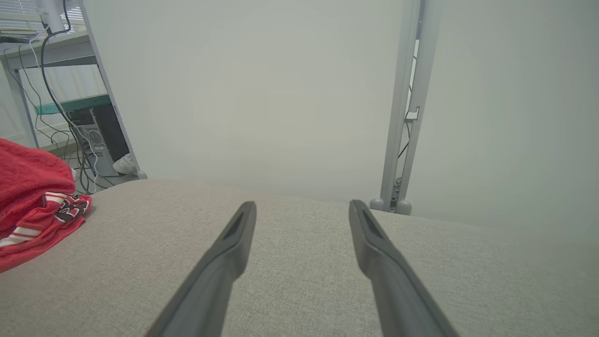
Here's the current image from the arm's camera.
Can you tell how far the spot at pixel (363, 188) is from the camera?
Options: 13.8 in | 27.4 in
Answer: 27.4 in
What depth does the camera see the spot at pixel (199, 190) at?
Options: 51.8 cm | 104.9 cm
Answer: 51.8 cm
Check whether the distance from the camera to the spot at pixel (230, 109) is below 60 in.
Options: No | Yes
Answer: Yes
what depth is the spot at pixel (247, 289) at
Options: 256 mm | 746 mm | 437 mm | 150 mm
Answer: 256 mm
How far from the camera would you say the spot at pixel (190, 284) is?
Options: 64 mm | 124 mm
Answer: 64 mm
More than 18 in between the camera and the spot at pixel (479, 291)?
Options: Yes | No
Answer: No
